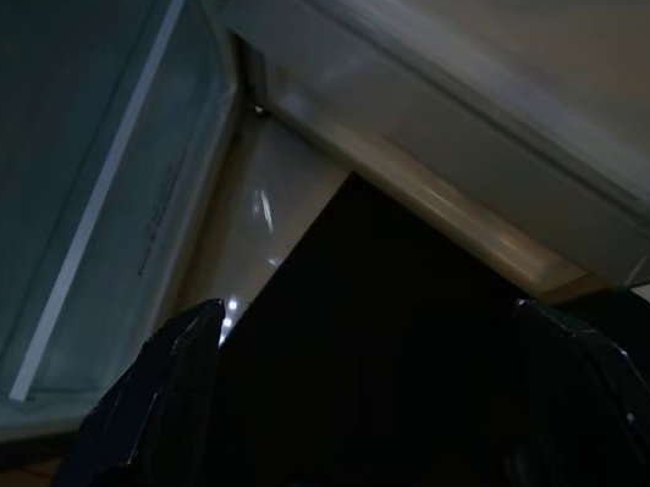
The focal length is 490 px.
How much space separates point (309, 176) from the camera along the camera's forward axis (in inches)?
29.45

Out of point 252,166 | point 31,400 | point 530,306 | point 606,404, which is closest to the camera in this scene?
point 606,404

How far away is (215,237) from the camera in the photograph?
0.707 m

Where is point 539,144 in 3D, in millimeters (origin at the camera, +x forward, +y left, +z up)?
(378, -168, 78)

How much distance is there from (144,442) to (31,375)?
35.5 centimetres

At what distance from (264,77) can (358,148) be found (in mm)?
155

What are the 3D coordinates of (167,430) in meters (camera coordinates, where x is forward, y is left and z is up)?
(0.074, 0.024, -0.029)

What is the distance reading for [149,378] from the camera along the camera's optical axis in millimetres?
75

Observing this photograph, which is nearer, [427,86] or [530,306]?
[530,306]

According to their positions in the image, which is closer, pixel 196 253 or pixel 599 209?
pixel 599 209

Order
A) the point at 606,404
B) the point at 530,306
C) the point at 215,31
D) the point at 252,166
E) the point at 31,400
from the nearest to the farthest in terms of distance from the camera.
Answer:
the point at 606,404 < the point at 530,306 < the point at 31,400 < the point at 215,31 < the point at 252,166

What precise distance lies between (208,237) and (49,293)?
1.084 ft

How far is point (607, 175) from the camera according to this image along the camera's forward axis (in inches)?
14.80

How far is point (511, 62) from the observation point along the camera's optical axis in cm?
38.3

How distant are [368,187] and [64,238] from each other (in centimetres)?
46.8

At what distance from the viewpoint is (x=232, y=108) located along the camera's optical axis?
2.251 feet

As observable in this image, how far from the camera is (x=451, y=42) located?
0.395m

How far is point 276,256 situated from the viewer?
0.716m

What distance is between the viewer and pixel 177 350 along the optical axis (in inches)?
3.18

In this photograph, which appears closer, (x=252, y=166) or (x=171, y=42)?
(x=171, y=42)

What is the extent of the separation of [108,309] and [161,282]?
9.6cm

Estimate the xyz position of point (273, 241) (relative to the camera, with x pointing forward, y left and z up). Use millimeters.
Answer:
(720, 77, 3)

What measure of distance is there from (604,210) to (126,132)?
389 millimetres
